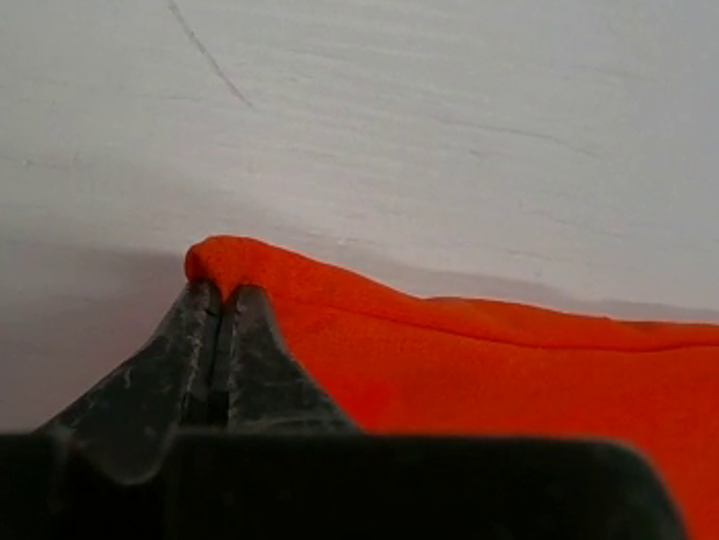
In this picture, how far from the camera is point (635,87)?
A. 23.6 cm
B. 48.3 cm
C. 99.2 cm
D. 11.5 cm

A

In this picture, how far from the camera is point (124,145)?
A. 103.9 cm
B. 19.0 cm
C. 33.5 cm
D. 59.0 cm

B

In this picture, how far from the camera is point (262,386)?
A. 14.1 cm
B. 20.8 cm
C. 9.6 cm

C

